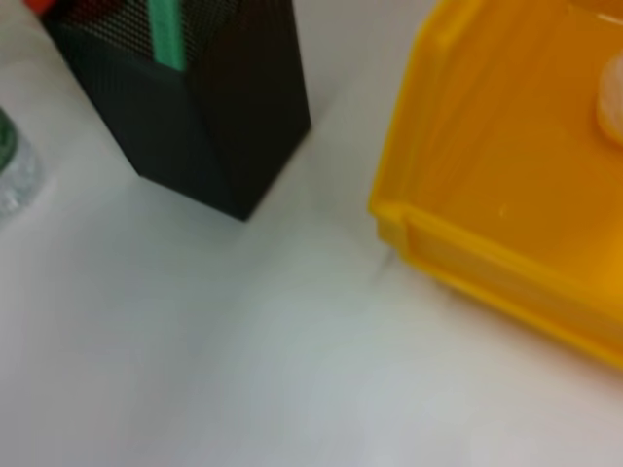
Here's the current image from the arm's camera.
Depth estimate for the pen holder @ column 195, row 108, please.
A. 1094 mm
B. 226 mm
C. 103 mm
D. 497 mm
B
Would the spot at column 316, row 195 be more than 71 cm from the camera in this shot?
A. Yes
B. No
B
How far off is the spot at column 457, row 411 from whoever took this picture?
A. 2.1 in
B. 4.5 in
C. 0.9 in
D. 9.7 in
D
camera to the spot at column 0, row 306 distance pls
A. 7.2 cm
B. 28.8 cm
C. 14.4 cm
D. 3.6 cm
B
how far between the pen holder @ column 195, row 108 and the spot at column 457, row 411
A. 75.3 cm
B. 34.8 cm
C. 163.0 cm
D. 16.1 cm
D
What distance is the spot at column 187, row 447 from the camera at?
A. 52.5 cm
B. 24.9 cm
B
